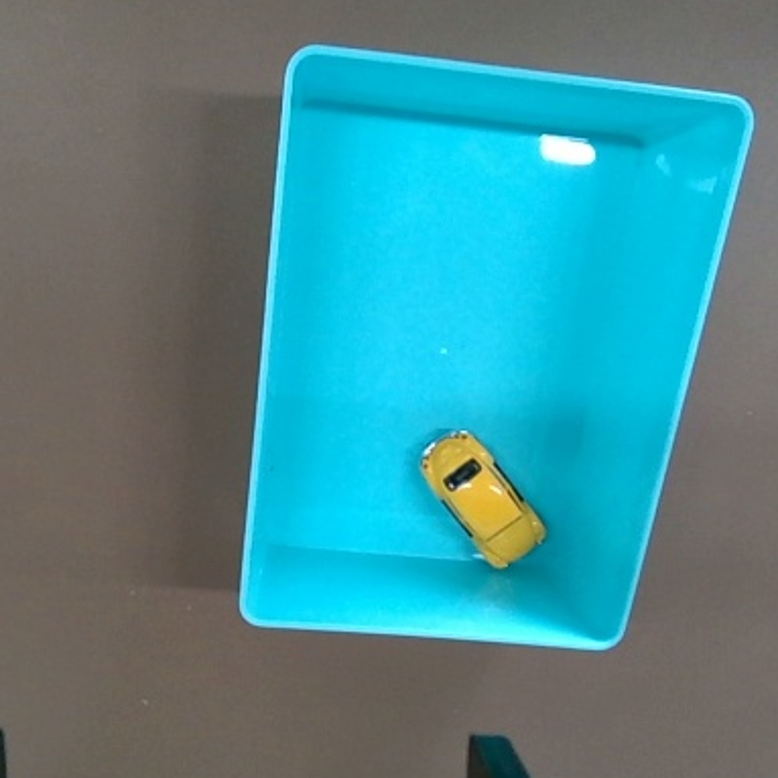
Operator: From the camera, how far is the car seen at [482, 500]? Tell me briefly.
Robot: Relative to the camera, the car seen at [482, 500] sits at a depth of 0.532 metres.
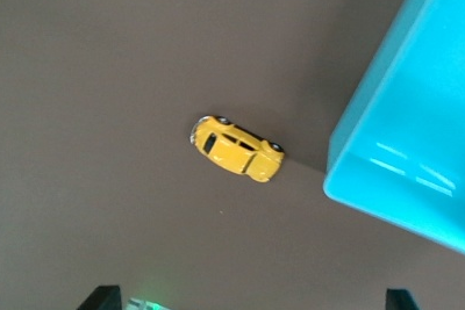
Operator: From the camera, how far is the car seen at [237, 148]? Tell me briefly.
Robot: Relative to the camera, the car seen at [237, 148] sits at a depth of 0.505 metres.
